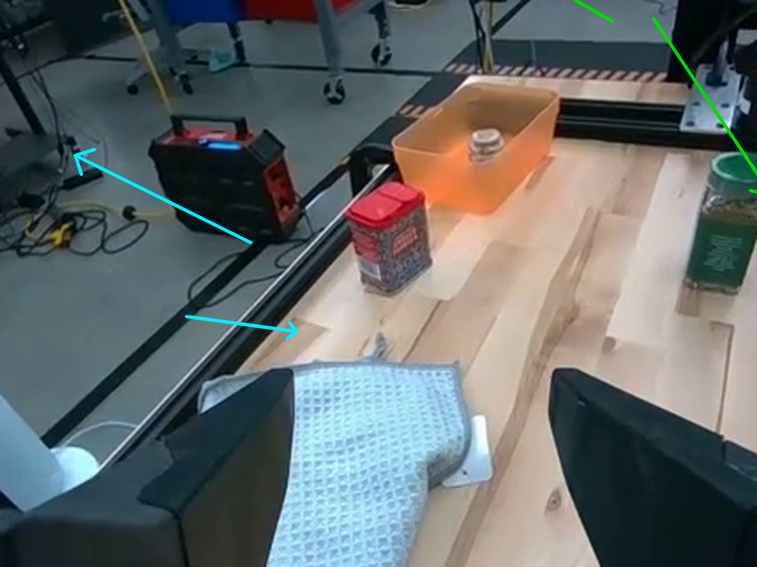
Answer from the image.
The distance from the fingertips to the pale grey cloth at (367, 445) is 288 millimetres.
